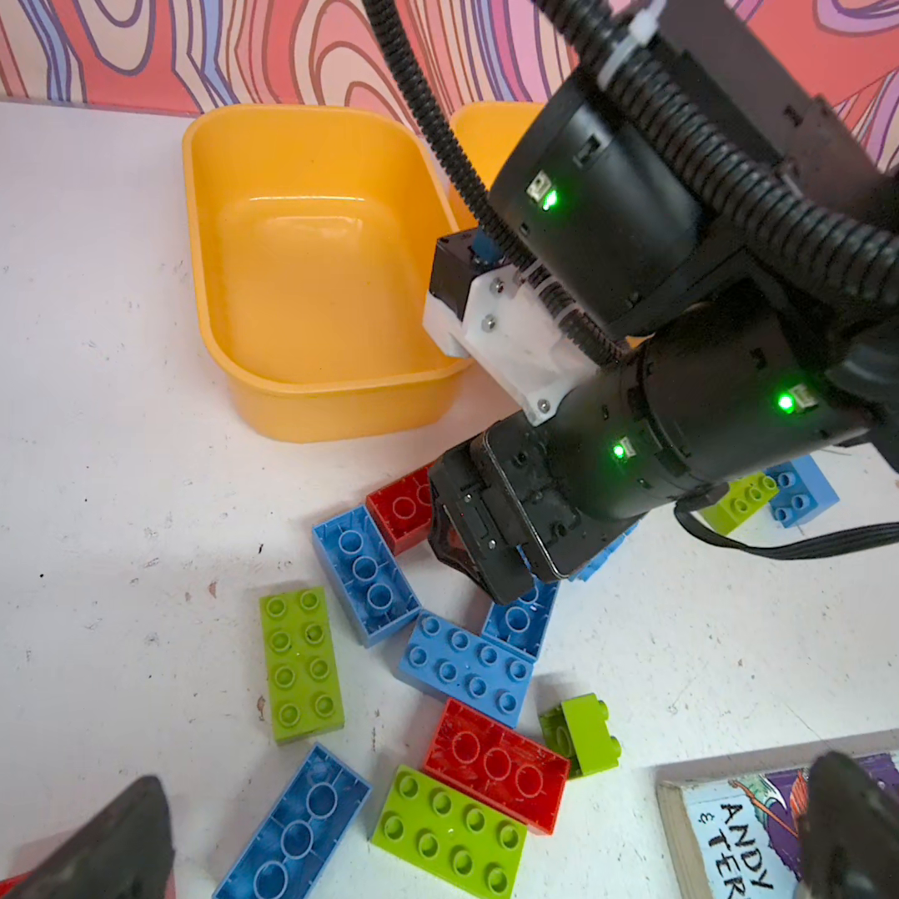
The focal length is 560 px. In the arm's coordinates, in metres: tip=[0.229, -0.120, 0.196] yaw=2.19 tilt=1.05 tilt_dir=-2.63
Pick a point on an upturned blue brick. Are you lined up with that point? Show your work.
Upturned blue brick: pixel (292, 836)
Spot straight below the gripper: (355, 855)
Error right in the picture ~ -0.027 m
Error up in the picture ~ 0.005 m
Picture right, in the arm's axes = (cos(yaw), sin(yaw)) = (cos(2.19), sin(2.19)) = (-0.580, 0.814)
Picture up, in the arm's axes = (-sin(yaw), cos(yaw)) = (-0.814, -0.580)
Move = error right * picture right + error up * picture up = -0.027 * (-0.580, 0.814) + 0.005 * (-0.814, -0.580) = (0.012, -0.025) m
Goal = tip + move = (0.229, -0.120) + (0.012, -0.025) = (0.241, -0.145) m
Length of the move = sqrt(0.012**2 + (-0.025)**2) = 0.028 m
Lined up (within 0.02 m)? 0.028 >= 0.02, so no
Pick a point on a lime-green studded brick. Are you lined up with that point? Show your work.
Lime-green studded brick: pixel (450, 836)
Spot straight below the gripper: (355, 855)
Error right in the picture ~ 0.039 m
Error up in the picture ~ 0.005 m
Picture right, in the arm's axes = (cos(yaw), sin(yaw)) = (cos(2.19), sin(2.19)) = (-0.580, 0.814)
Picture up, in the arm's axes = (-sin(yaw), cos(yaw)) = (-0.814, -0.580)
Move = error right * picture right + error up * picture up = 0.039 * (-0.580, 0.814) + 0.005 * (-0.814, -0.580) = (-0.027, 0.029) m
Goal = tip + move = (0.229, -0.120) + (-0.027, 0.029) = (0.202, -0.091) m
Length of the move = sqrt((-0.027)**2 + 0.029**2) = 0.040 m
Lined up (within 0.02 m)? 0.040 >= 0.02, so no
